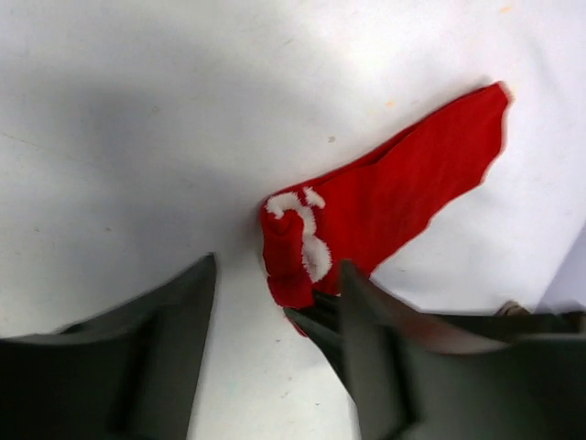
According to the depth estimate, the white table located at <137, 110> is 12.6 centimeters from the camera.
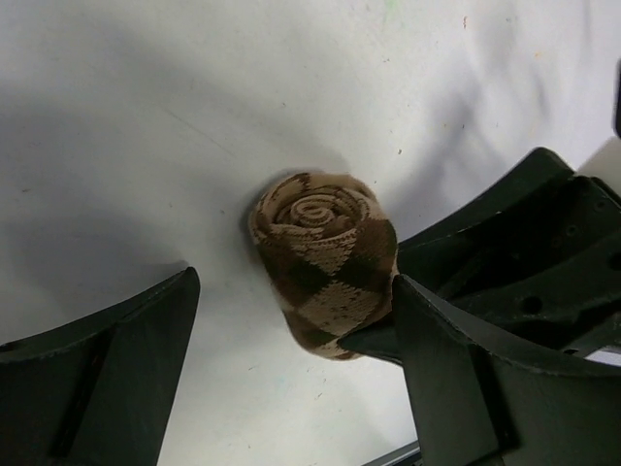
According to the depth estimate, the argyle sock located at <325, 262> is 14.5 centimeters from the camera.
